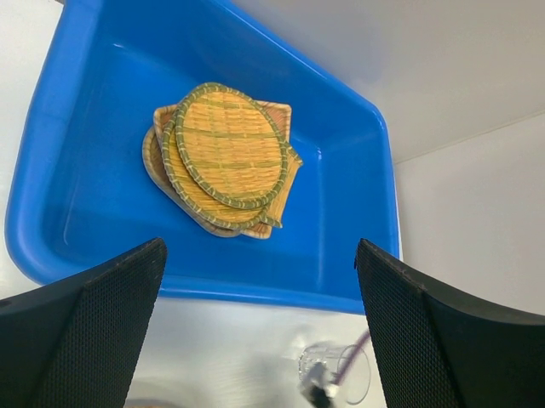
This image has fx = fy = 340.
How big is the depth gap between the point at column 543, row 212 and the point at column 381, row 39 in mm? 161 mm
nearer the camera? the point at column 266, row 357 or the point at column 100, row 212 the point at column 100, row 212
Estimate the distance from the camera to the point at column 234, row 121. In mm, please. 479 mm
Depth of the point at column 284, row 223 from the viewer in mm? 596 mm
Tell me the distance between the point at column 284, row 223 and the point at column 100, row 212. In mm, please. 303 mm
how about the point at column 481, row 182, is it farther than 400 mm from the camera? yep
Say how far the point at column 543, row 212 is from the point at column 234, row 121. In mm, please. 636 mm
